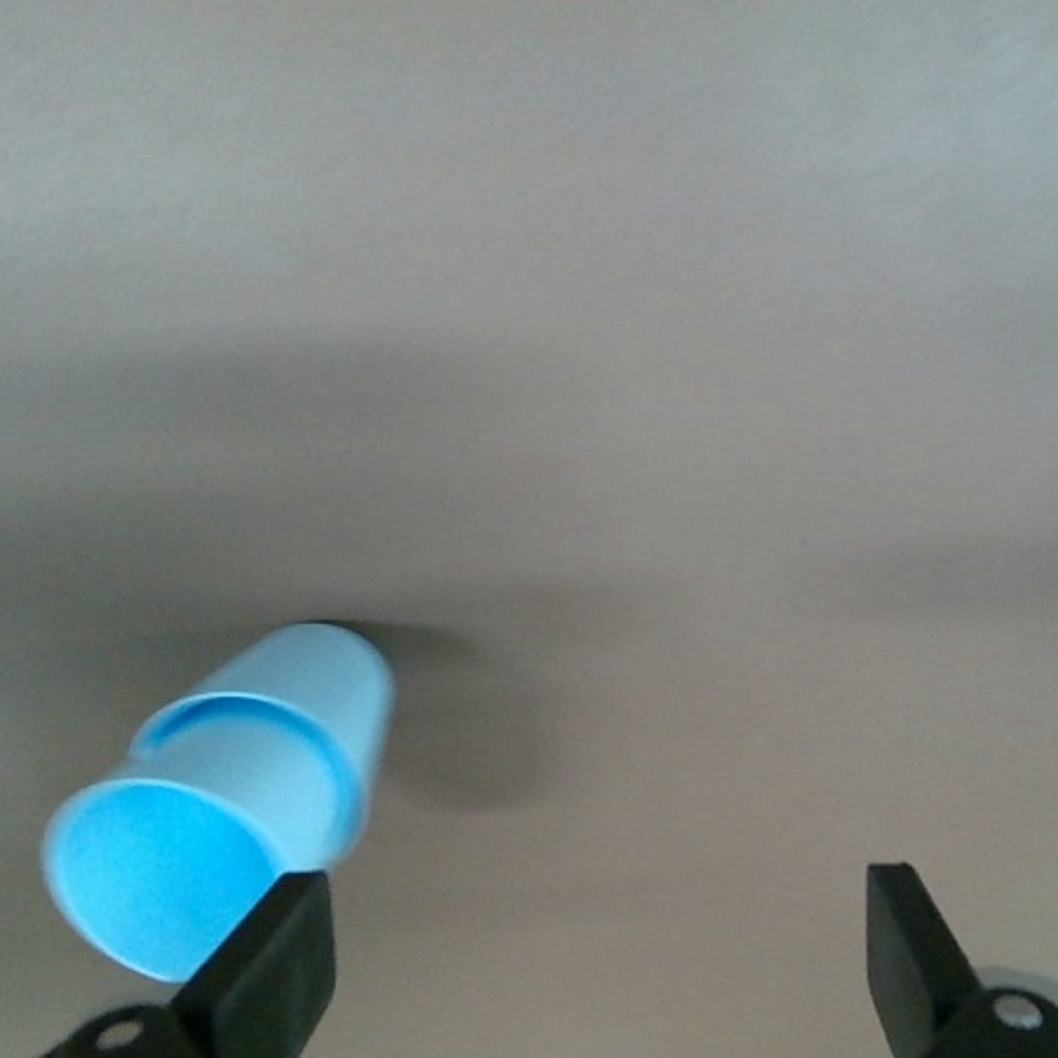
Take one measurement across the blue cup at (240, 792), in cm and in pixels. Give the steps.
True span ≈ 14.2 cm
Edge pixels: (71, 924), (390, 676)
Span in the image = √((390 - 71)² + (924 - 676)²) = 404 px
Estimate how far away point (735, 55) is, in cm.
31.1
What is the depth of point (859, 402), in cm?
35.2
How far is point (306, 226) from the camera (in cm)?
32.4
